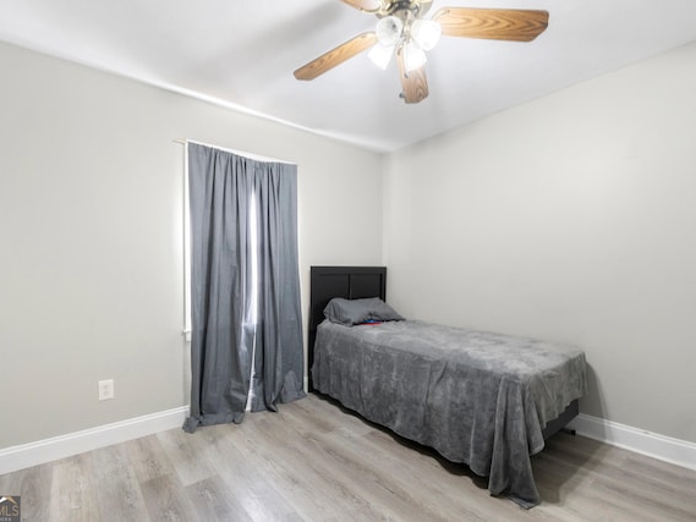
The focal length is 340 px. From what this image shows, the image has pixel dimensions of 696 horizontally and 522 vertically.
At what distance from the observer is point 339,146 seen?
11.5 feet

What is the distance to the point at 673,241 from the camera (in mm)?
2162

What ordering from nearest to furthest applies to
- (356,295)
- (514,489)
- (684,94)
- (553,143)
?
(514,489) → (684,94) → (553,143) → (356,295)

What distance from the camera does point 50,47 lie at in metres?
1.94

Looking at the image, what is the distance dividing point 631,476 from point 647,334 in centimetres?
84

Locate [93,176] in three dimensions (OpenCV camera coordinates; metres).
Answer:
(-1.65, -0.54, 2.15)

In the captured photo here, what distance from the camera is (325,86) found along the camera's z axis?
244 cm

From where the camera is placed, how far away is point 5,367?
6.16ft

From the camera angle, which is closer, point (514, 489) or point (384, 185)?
point (514, 489)

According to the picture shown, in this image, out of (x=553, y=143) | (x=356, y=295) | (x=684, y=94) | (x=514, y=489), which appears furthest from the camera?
(x=356, y=295)

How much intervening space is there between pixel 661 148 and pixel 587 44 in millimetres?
790

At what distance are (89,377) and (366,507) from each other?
1.85m

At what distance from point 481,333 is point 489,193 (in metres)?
1.18

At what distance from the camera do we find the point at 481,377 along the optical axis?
196 cm

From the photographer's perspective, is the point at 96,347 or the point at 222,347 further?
the point at 222,347

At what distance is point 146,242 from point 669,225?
337cm

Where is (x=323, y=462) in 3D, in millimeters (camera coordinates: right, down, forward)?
(-151, 1216, 2068)

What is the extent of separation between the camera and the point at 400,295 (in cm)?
371

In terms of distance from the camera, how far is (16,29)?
1.79 m

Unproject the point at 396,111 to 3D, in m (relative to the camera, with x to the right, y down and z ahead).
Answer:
(0.40, -1.23, 2.85)

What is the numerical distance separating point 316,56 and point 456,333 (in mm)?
2225

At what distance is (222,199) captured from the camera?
2603 millimetres
